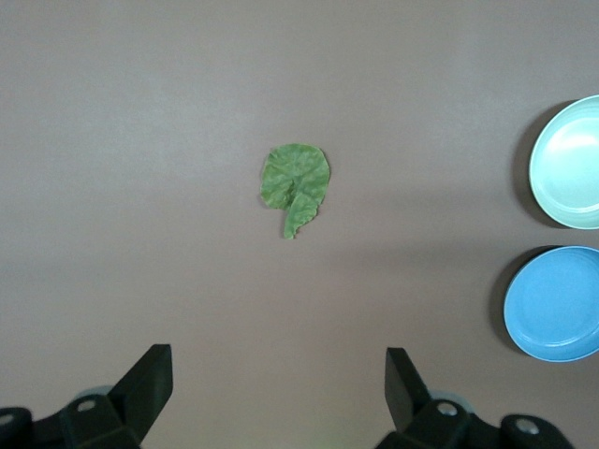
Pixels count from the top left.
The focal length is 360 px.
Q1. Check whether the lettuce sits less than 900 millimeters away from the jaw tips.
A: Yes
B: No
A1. A: Yes

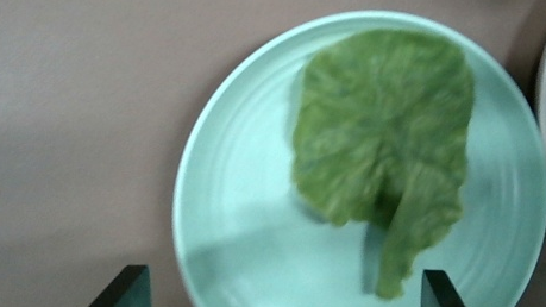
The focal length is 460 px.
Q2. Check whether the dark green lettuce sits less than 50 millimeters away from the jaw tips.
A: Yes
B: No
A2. B: No

